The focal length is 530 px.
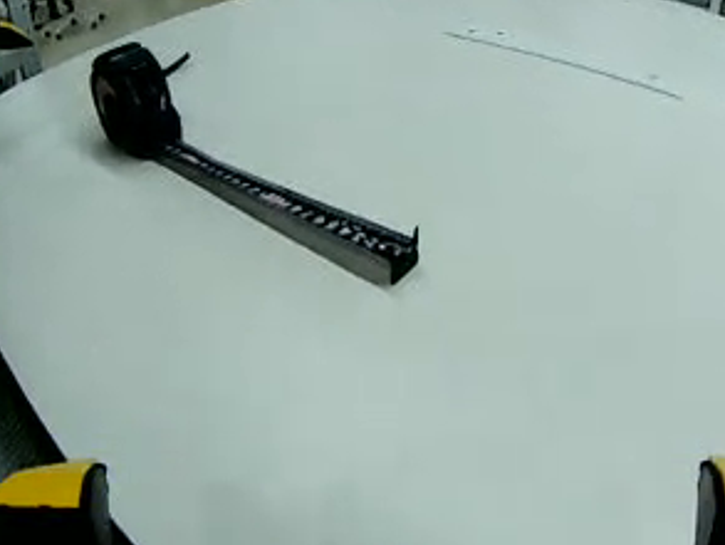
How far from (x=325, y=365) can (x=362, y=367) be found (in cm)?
1.8

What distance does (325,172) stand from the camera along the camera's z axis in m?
0.373

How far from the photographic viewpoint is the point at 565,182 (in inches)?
13.85

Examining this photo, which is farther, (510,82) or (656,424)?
(510,82)

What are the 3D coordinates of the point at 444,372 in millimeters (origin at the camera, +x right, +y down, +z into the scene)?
(37, 47, 238)

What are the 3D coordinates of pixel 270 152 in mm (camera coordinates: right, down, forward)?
(-72, -92, 397)

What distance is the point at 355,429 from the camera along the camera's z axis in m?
0.218

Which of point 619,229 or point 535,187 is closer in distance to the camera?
point 619,229

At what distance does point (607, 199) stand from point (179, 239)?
290 millimetres

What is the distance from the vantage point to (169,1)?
153.77 inches

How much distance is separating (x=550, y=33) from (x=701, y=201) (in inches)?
16.17

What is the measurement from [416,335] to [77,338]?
186 mm

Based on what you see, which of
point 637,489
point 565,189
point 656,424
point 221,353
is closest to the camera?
point 637,489

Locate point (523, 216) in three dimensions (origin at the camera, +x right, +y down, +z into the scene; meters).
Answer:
(0.103, -0.035, 0.322)

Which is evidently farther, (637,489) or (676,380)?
(676,380)

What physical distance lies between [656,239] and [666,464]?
165mm

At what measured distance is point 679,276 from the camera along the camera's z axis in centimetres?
27.2

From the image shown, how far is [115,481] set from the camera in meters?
0.198

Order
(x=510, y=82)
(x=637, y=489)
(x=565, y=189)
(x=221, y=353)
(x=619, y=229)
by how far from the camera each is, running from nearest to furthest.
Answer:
(x=637, y=489) → (x=221, y=353) → (x=619, y=229) → (x=565, y=189) → (x=510, y=82)

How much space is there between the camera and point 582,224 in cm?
31.4

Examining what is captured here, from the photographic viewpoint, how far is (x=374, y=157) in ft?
1.259

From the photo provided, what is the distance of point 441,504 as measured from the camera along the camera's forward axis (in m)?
0.190

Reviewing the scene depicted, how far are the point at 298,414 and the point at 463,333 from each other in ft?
0.296
